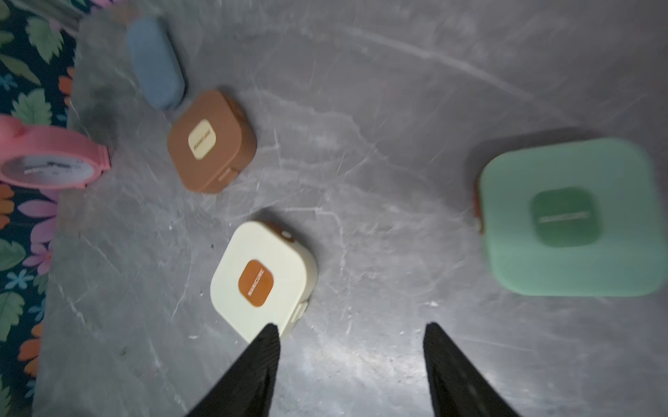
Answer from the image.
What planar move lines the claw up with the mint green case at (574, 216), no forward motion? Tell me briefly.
Roughly 0.174 meters to the right and 0.004 meters up.
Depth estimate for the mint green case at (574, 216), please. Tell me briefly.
I'd say 0.173 meters.
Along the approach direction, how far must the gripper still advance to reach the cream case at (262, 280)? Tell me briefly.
0.132 meters.
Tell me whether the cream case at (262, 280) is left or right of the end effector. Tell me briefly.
The cream case at (262, 280)? left.
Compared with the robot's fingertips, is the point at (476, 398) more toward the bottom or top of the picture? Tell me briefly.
The point at (476, 398) is nearer the bottom of the picture than the robot's fingertips.
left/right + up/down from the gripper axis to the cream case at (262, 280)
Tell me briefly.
You'd move 0.084 meters to the left and 0.094 meters down.
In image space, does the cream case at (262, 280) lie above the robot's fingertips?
Yes.
